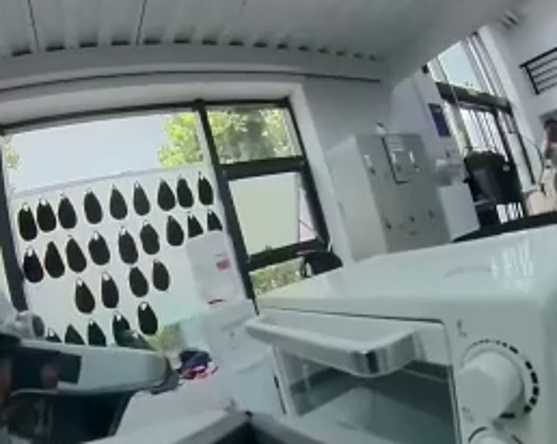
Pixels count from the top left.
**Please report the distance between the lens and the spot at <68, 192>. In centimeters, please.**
Approximately 227.1 cm.

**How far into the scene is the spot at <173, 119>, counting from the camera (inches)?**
Approximately 110.6 in.

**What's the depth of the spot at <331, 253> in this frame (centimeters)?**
Approximately 154.5 cm.

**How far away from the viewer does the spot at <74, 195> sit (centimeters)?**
Approximately 229.4 cm.

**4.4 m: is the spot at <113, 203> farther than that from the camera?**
No.

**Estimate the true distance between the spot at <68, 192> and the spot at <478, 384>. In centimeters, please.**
Approximately 276.5 cm.

